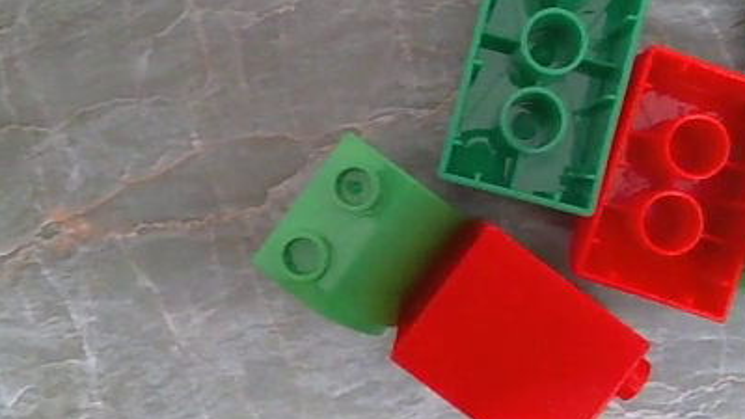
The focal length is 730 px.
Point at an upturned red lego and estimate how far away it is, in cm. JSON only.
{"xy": [686, 207], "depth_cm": 14.6}
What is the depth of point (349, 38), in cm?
16.6
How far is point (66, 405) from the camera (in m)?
0.168
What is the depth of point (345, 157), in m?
0.138
